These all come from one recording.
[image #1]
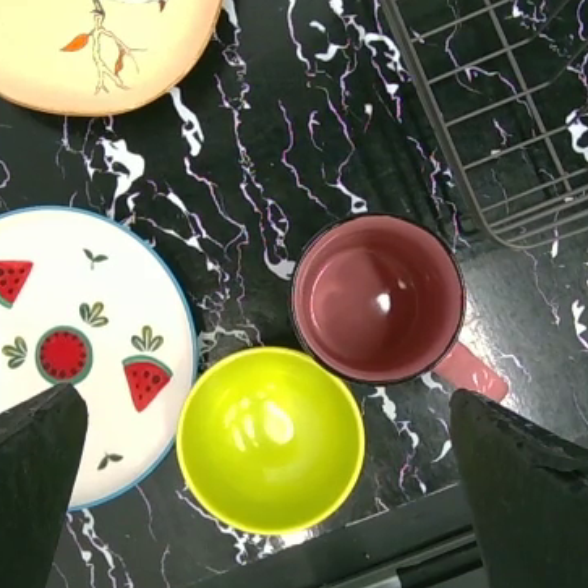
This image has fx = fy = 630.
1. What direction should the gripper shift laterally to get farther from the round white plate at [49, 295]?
right
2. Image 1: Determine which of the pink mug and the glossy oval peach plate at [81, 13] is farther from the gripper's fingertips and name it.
glossy oval peach plate
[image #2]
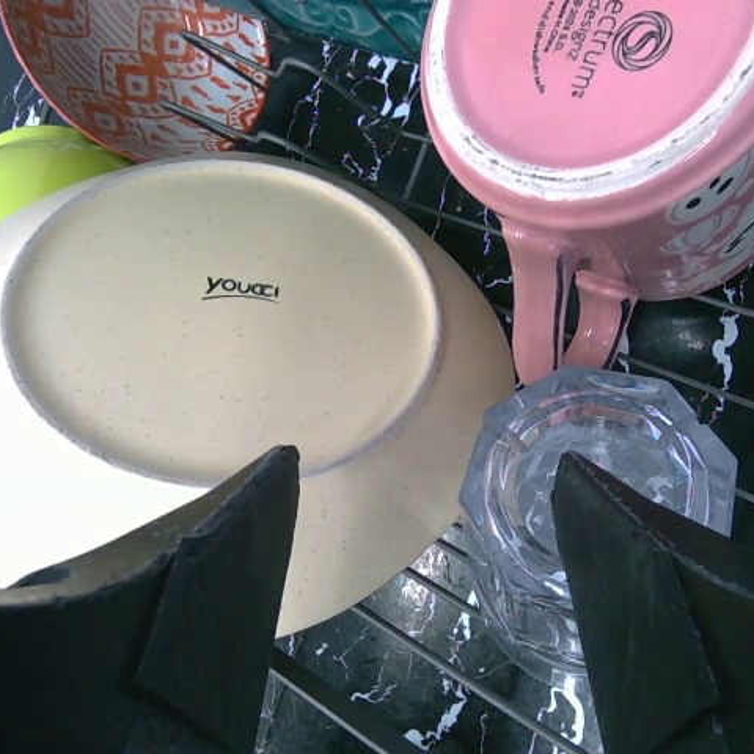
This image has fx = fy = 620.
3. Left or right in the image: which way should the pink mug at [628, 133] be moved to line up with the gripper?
left
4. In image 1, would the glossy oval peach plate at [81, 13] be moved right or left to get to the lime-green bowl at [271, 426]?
right
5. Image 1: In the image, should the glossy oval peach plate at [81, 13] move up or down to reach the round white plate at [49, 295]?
down
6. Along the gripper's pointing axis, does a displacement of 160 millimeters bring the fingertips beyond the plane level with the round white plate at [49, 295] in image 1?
No
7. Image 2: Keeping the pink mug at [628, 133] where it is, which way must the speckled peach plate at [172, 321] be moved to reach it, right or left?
right
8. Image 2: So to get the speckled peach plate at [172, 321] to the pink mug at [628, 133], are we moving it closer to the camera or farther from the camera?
closer
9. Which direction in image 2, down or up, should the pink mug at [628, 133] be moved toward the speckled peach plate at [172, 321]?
down
